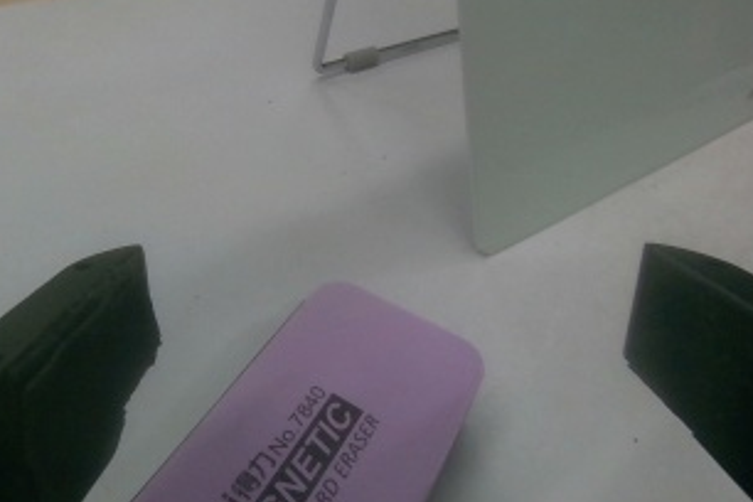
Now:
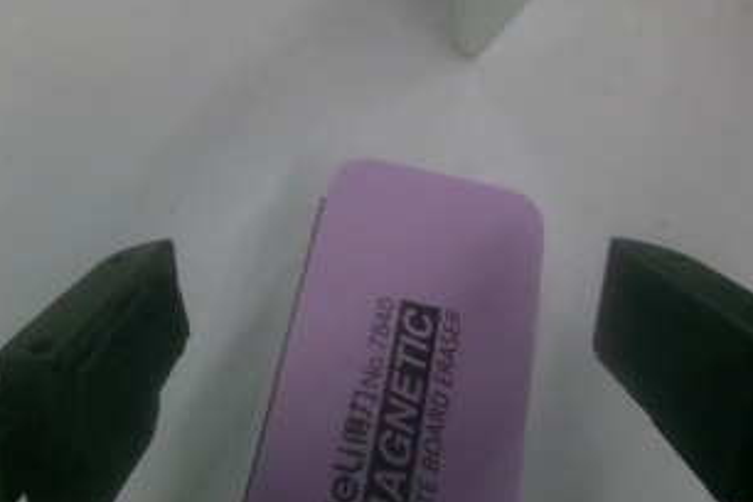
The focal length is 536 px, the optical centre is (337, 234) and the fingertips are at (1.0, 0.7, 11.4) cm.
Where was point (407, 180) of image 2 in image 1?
[375, 307]
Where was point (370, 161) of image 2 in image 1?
[351, 286]
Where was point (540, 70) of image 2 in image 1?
[546, 279]
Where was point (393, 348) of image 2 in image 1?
[308, 429]
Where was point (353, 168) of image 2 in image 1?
[334, 287]
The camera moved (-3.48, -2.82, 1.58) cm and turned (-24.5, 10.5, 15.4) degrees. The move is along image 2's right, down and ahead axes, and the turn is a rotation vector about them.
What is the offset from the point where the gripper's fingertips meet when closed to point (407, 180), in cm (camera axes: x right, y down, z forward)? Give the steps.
Match in image 1: (375, 307)
Lens distortion: small
With the camera's turn undone = (375, 307) rotated by (24.5, -10.5, -15.4) degrees = (262, 75)
Parallax in x = 262 - 407 = -145 px
Pixels from centre = 262 - 337 = -75 px
Depth = (focal length * move right - pixels from centre * move ahead) / parallax = (536 * (-3.48) - (-75) * 1.58) / (-145) = (-1865.28 - (-118.5)) / (-145) = -1746.78 / (-145) = 12.0 cm
Right of the camera = (x - centre x) * depth / focal length = (407 - 337) * 12.0 / 536 = 1.6 cm
Down from the camera = (y - centre y) * depth / focal length = (180 - 234) * 12.0 / 536 = -1.2 cm
From the fingertips = (right, down, depth) - fingertips = (1.6, -1.2, 12.0) - (1.0, 0.7, 11.4) = (0.6, -1.9, 0.6) cm
Would the fingertips close on that exact spot? maybe
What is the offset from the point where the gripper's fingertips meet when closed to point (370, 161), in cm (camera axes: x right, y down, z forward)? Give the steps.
Match in image 1: (351, 286)
Lens distortion: small
With the camera's turn undone = (351, 286) rotated by (24.5, -10.5, -15.4) degrees = (232, 59)
Parallax in x = 232 - 370 = -138 px
Pixels from centre = 232 - 337 = -105 px
Depth = (focal length * move right - pixels from centre * move ahead) / parallax = (536 * (-3.48) - (-105) * 1.58) / (-138) = (-1865.28 - (-165.9)) / (-138) = -1699.38 / (-138) = 12.3 cm
Right of the camera = (x - centre x) * depth / focal length = (370 - 337) * 12.3 / 536 = 0.8 cm
Down from the camera = (y - centre y) * depth / focal length = (161 - 234) * 12.3 / 536 = -1.7 cm
From the fingertips = (right, down, depth) - fingertips = (0.8, -1.7, 12.3) - (1.0, 0.7, 11.4) = (-0.2, -2.4, 0.9) cm
Would the fingertips close on that exact spot? no
